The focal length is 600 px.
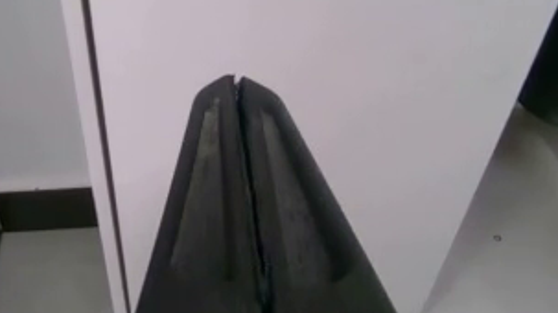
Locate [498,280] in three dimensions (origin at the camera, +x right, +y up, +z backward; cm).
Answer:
(21.8, -12.5, -65.6)

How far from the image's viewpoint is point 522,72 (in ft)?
1.330

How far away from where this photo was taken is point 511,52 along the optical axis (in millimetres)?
394

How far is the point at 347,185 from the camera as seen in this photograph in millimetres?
453

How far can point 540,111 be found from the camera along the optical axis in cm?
48.5

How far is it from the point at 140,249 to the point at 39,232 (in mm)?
398

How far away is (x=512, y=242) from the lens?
0.691 metres

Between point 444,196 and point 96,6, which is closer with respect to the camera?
point 96,6

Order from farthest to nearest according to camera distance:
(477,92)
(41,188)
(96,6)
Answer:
(41,188) → (477,92) → (96,6)

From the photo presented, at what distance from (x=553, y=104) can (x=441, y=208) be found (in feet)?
0.375

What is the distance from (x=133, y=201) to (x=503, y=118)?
267mm

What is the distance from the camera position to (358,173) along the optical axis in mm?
447

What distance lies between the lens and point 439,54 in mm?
385

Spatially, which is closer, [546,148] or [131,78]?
[131,78]

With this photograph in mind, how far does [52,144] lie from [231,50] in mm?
463

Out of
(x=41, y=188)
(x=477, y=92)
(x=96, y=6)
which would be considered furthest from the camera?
(x=41, y=188)

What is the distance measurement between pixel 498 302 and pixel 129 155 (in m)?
0.417

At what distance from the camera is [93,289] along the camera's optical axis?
30.19 inches

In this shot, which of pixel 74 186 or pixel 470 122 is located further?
pixel 74 186

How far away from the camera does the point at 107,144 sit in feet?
1.327

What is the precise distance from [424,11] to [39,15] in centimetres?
43.7

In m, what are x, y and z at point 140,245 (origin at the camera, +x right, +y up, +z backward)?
(-0.114, -0.073, -0.488)

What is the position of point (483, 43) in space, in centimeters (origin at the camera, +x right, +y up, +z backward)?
(12.2, 7.0, -38.4)
